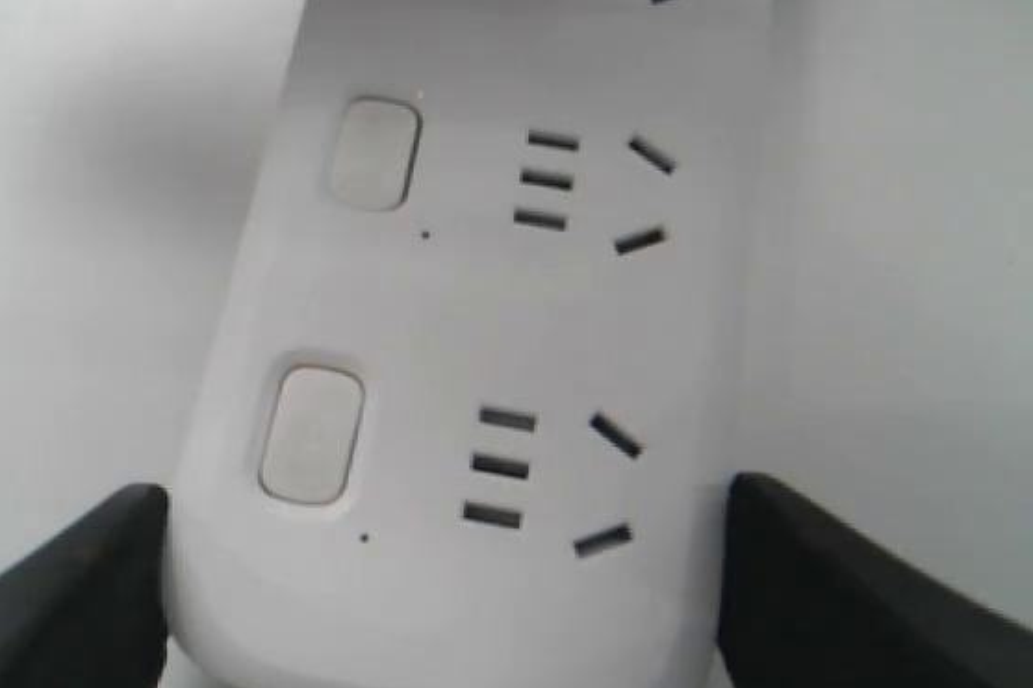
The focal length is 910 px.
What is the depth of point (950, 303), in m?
0.156
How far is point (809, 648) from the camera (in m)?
0.097
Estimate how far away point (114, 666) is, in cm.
10.3
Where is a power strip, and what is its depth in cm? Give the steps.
Position in the image: (446, 520)
Opposite edges: (229, 300), (737, 352)
Size in the image = sqrt((737 - 229)^2 + (352 - 300)^2) = 511 px
Actual size ≈ 6.8 cm
Distance from the camera = focal length * actual size / size in the image = 910 * 6.8 / 511 = 12.1 cm
